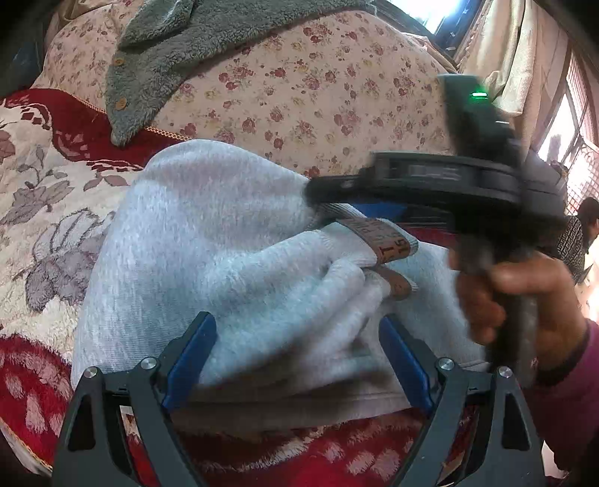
So how far away from us is the spot at pixel (x=216, y=298) in this picture? No need to be exact. Say it as you would aloud.
Twelve centimetres
how far away is the spot at pixel (x=349, y=227) from the spot at pixel (x=181, y=202)
No need to be exact. Say it as you would aloud.
Twelve centimetres
Which is nearer to us in this shot, the spot at pixel (x=438, y=175) or the spot at pixel (x=159, y=276)?
The spot at pixel (x=438, y=175)
